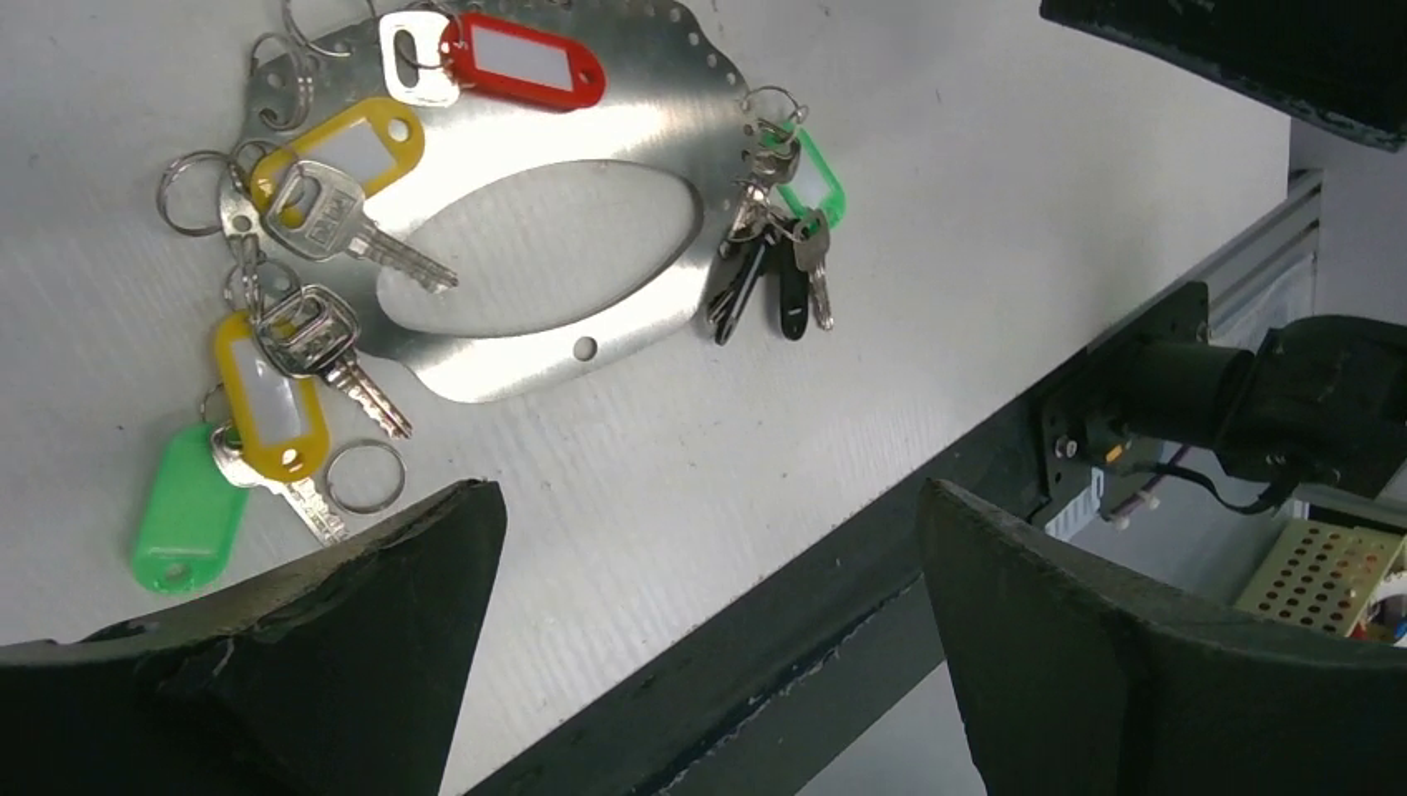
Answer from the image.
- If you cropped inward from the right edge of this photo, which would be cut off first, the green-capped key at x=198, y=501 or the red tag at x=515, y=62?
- The red tag
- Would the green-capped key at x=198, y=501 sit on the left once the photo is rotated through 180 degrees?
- No
